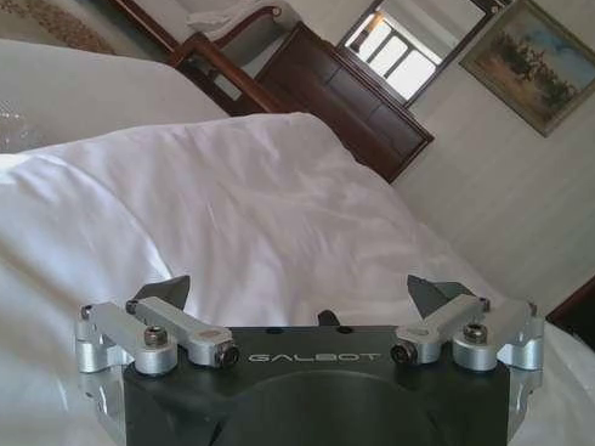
I'm wondering whether the framed painting @ column 530, row 60 is less wide than 0.3 m. (Y/N) Answer: N.
Can you tell me whether the framed painting @ column 530, row 60 or the white duvet is closer to the camera? Answer: The white duvet.
Now find how far the white duvet @ column 245, row 193 is from the framed painting @ column 530, row 60. Use m. Answer: 3.36 m.
